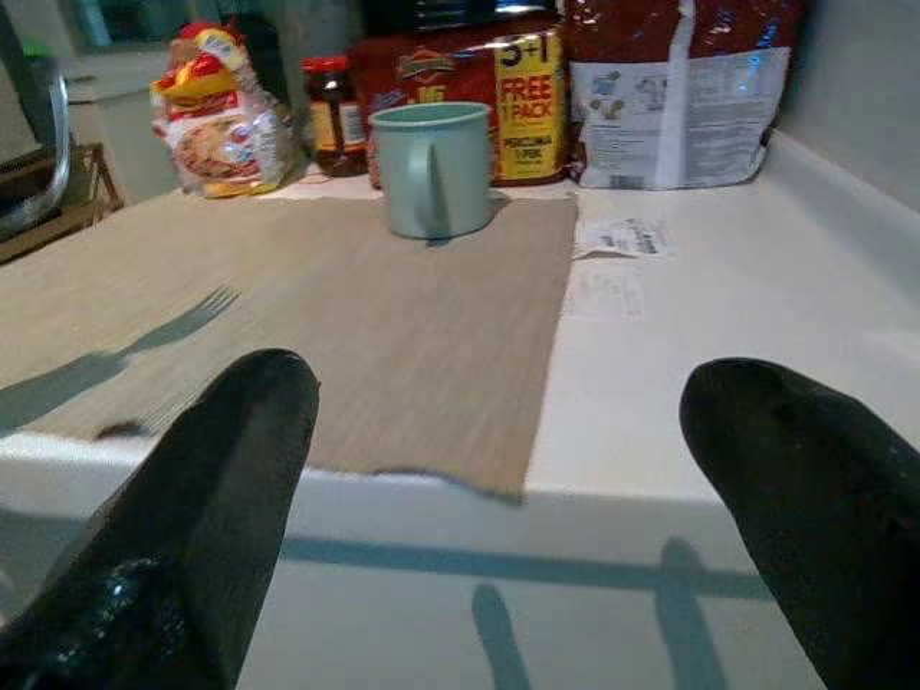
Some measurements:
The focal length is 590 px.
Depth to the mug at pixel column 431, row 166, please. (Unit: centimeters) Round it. 38
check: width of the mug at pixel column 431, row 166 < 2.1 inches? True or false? False.
